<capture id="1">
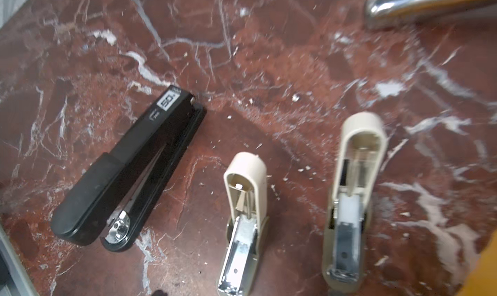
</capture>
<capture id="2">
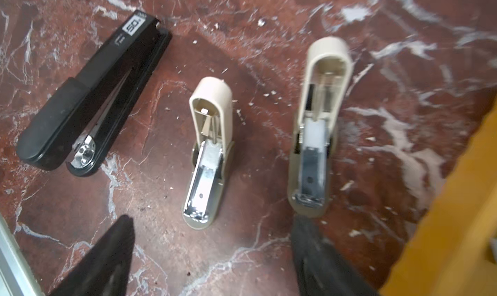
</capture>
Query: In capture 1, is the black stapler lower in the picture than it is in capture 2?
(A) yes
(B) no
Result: A
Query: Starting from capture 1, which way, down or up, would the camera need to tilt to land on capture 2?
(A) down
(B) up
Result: A
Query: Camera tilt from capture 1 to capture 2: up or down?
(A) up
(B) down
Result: B
